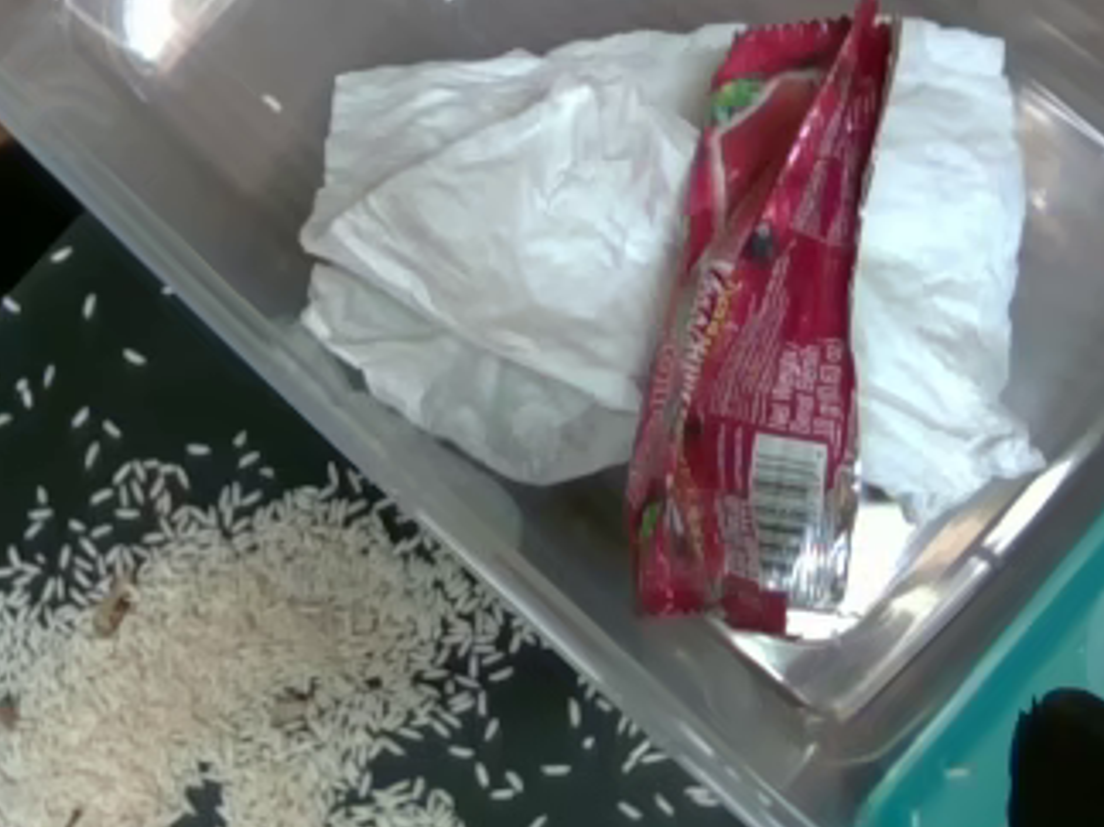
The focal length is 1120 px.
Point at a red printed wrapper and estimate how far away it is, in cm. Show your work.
Location: (739, 504)
Endpoints: (729, 620), (782, 25)
Apparent span = √((782 - 729)² + (620 - 25)²) = 597 px
Real span ≈ 13.0 cm
Distance = focal length · real span / apparent span = 1120 · 13.0 / 597 = 24.4 cm
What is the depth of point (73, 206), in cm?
31.0
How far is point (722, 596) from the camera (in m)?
0.214
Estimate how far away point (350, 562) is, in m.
0.297
